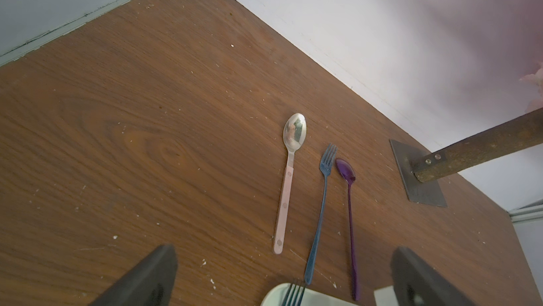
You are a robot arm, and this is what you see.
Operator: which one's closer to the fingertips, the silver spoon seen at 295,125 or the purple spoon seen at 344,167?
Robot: silver spoon
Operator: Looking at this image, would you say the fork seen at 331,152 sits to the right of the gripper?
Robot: yep
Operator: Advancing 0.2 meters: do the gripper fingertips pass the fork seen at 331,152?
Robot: nope
